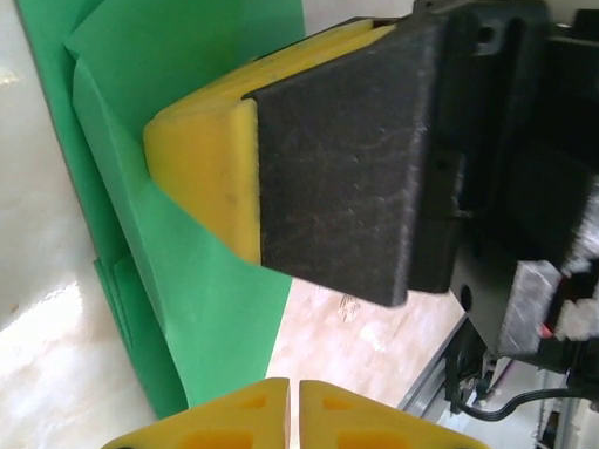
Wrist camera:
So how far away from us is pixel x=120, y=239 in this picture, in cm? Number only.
11.9
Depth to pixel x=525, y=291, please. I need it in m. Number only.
0.083
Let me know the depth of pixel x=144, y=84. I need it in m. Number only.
0.116
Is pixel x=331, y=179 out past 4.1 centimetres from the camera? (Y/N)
Y
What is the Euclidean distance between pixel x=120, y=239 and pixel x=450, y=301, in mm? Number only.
271
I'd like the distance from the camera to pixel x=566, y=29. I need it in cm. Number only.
8.3
